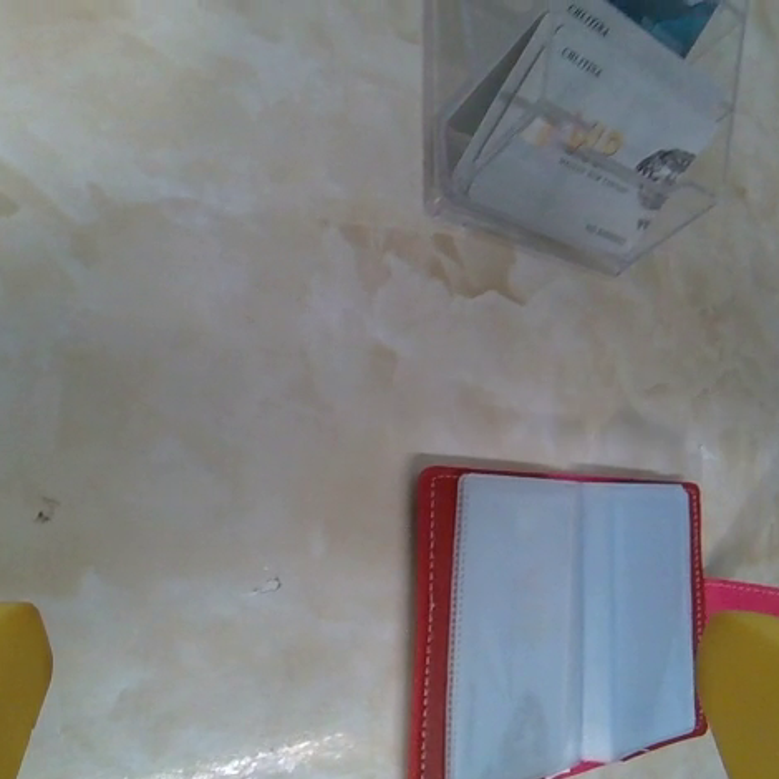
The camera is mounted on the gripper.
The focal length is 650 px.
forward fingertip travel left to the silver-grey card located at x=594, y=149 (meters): 0.162
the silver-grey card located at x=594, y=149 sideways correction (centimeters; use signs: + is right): 7.3
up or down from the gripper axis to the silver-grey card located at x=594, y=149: up
